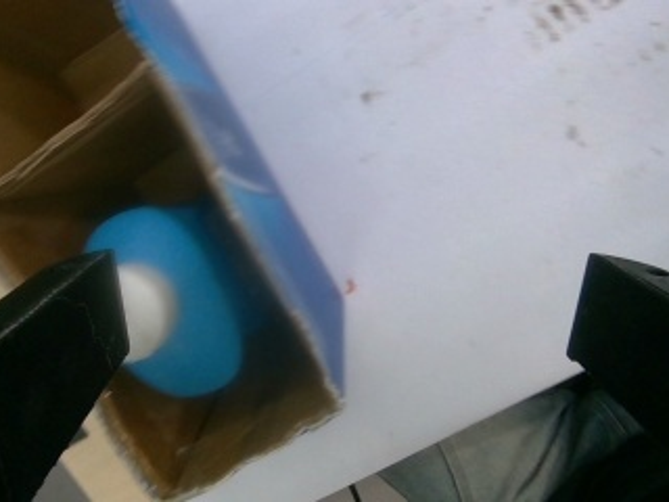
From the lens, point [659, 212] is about 334 millimeters away.
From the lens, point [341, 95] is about 319 millimeters away.
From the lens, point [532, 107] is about 322 millimeters away.
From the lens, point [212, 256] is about 185 millimeters away.
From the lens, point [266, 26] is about 311 millimeters away.
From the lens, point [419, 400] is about 357 millimeters away.
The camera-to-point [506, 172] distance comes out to 329 millimeters.
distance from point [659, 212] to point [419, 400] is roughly 218 millimeters
